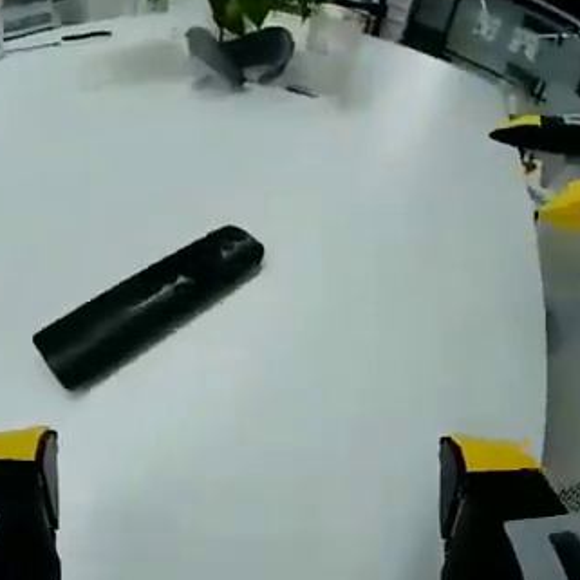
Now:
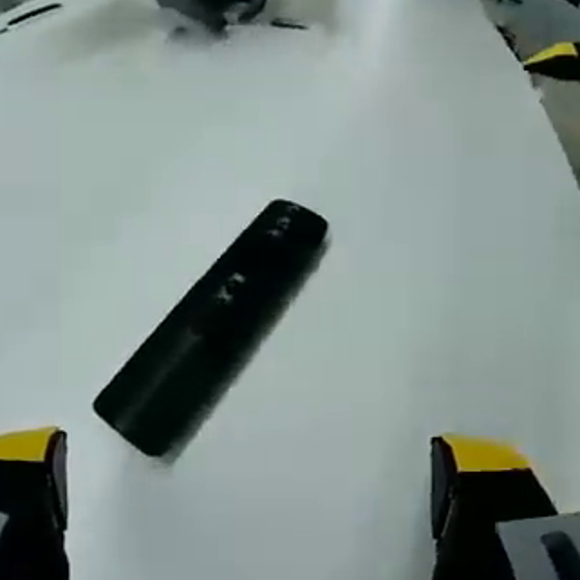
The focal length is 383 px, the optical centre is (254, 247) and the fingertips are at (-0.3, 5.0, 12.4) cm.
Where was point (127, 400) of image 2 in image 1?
[63, 342]
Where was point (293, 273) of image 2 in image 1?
[222, 284]
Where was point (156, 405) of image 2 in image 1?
[86, 357]
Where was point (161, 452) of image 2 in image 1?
[73, 387]
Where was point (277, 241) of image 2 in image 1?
[224, 259]
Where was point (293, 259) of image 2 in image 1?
[227, 272]
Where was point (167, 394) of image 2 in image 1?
[96, 352]
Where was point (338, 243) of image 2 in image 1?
[271, 269]
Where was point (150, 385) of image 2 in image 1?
[90, 339]
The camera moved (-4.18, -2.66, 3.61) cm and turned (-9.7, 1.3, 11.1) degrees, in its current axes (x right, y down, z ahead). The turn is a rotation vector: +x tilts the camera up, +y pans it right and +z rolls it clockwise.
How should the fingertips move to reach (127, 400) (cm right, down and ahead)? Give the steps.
In image 1: (63, 342)
Lens distortion: large, but it has little effect on this depth
Corrected for the turn = (63, 342) rotated by (9.7, -1.3, -11.1) degrees = (74, 311)
Shift in y = 311 - 400 = -89 px
Pixels from centre = 311 - 247 = 64 px
Depth = (focal length · move down - pixels from centre · move ahead) / shift = (383 · (-2.66) - 64 · 3.61) / (-89) = (-1018.78 - 231.04) / (-89) = -1249.82 / (-89) = 14.0 cm
Right of the camera ≈ -5.1 cm
Down from the camera ≈ 6.2 cm
From the fingertips = (right, down, depth) - fingertips = (-5.1, 6.2, 14.0) - (-0.3, 5.0, 12.4) = (-4.8, 1.2, 1.6) cm
Is that point where the fingertips would close? no
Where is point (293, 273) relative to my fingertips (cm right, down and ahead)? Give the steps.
In image 1: (222, 284)
Lens distortion: small
Corrected for the turn = (222, 284) rotated by (9.7, -1.3, -11.1) degrees = (215, 226)
Shift in x = 215 - 293 = -78 px
Pixels from centre = 215 - 254 = -39 px
Depth = (focal length · move right - pixels from centre · move ahead) / shift = (383 · (-4.18) - (-39) · 3.61) / (-78) = (-1600.94 - (-140.79)) / (-78) = -1460.15 / (-78) = 18.7 cm
Right of the camera = (x - centre x) · depth / focal length = (293 - 254) · 18.7 / 383 = 1.9 cm
Down from the camera = (y - centre y) · depth / focal length = (273 - 247) · 18.7 / 383 = 1.3 cm
From the fingertips = (right, down, depth) - fingertips = (1.9, 1.3, 18.7) - (-0.3, 5.0, 12.4) = (2.2, -3.7, 6.3) cm
Is that point where the fingertips would close? no
